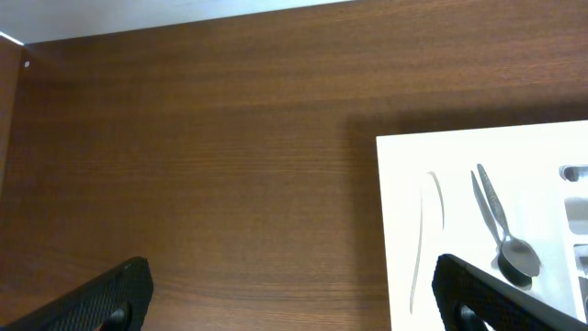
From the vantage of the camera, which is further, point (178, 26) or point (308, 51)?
point (178, 26)

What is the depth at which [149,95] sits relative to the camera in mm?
472

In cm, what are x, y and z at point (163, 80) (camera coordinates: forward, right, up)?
(47.1, -20.8, 13.6)

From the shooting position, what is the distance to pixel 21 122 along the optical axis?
513 mm

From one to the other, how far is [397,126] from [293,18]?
0.223 metres

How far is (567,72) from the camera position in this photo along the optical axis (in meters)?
0.362

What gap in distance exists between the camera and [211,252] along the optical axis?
1.352 feet

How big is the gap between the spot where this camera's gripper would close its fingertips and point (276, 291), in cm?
32.0

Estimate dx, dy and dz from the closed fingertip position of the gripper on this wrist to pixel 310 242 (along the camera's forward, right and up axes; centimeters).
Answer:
(29.4, 2.1, -6.5)

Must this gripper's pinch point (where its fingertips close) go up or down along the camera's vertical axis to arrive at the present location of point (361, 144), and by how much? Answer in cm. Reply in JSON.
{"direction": "up", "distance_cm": 6.2}

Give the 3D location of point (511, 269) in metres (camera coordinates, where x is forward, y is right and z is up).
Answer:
(0.328, 0.240, -0.115)

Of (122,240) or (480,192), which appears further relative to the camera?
(122,240)

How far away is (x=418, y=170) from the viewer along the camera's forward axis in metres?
0.372

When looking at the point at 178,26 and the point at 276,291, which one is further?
the point at 178,26

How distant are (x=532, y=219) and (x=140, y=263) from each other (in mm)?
408

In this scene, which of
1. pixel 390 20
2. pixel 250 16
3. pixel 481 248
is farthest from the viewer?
pixel 250 16

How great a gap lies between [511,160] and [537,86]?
0.102 meters

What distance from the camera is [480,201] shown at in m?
0.356

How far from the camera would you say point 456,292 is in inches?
3.28

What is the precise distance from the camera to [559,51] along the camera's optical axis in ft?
1.206

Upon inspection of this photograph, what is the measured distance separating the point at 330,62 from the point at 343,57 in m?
0.019

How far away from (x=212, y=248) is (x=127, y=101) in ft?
0.907

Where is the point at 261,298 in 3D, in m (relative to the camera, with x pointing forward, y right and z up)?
(0.389, -0.044, -0.173)

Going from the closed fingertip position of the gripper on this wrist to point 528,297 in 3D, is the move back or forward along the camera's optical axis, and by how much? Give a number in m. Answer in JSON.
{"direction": "back", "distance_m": 0.029}

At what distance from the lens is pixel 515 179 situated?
1.154 feet

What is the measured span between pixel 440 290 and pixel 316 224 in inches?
11.88

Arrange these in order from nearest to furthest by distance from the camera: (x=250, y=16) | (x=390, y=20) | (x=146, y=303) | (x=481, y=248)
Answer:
(x=146, y=303)
(x=481, y=248)
(x=390, y=20)
(x=250, y=16)
